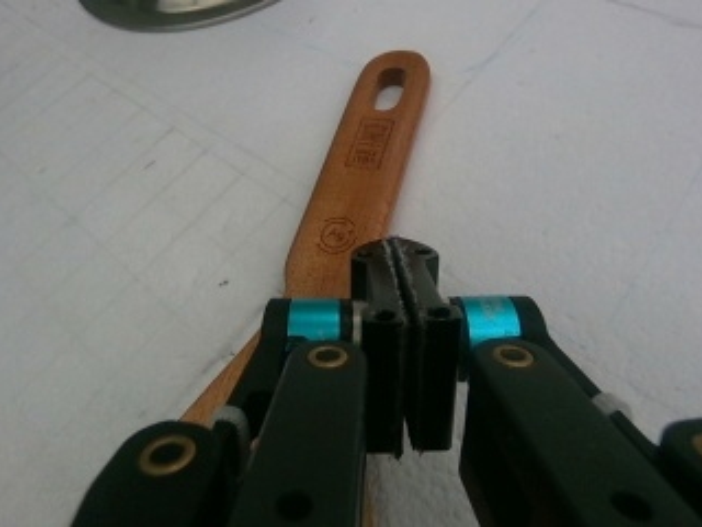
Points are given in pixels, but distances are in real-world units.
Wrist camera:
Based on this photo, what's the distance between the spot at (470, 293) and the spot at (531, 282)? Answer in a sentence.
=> I'd say 0.016 metres.
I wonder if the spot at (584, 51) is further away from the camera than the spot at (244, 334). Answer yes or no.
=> yes
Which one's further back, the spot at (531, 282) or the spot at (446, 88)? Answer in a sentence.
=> It would be the spot at (446, 88).
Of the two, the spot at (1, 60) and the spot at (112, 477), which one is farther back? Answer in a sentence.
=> It's the spot at (1, 60).
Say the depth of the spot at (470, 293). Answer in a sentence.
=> That's 0.126 metres.
